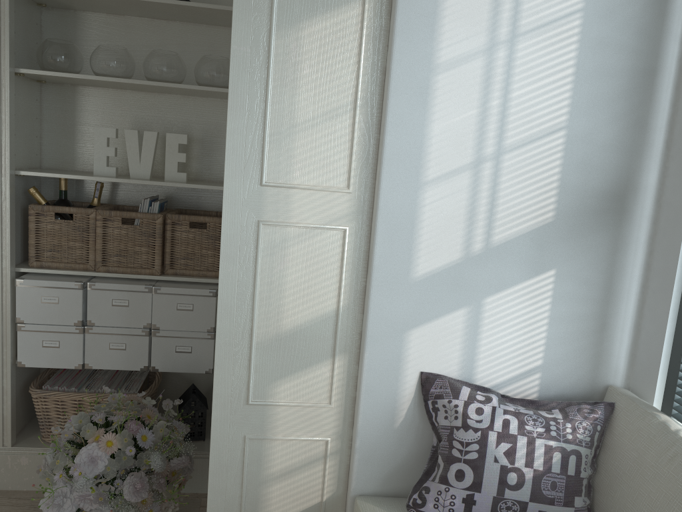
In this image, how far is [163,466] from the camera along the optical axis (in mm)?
2086

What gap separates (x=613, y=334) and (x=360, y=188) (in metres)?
0.84

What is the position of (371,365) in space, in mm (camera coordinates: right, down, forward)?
(85, 300, 1629)

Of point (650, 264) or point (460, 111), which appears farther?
point (650, 264)

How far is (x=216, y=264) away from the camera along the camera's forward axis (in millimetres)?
2633

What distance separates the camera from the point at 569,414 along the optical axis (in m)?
1.59

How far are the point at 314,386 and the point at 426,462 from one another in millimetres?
393

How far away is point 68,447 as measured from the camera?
2032 millimetres

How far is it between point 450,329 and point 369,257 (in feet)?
1.00

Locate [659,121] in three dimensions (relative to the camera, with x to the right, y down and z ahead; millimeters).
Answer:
(866, -365, 1604)

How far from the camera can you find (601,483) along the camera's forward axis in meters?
1.56

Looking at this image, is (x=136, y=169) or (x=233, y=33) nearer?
(x=233, y=33)

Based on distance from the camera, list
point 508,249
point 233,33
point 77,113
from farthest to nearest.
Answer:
point 77,113, point 508,249, point 233,33

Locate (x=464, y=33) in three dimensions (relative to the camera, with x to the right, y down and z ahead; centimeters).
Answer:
(32, -57, 151)

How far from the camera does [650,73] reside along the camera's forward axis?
1580mm

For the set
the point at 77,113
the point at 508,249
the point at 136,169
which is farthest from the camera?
the point at 77,113

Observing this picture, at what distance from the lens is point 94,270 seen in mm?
2560

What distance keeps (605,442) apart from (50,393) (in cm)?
219

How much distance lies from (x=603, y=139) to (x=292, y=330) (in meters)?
0.99

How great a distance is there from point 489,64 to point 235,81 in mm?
654

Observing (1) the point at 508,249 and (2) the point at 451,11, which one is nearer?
(2) the point at 451,11

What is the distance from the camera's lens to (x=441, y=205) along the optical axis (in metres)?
1.58

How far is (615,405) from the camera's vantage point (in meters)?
1.63
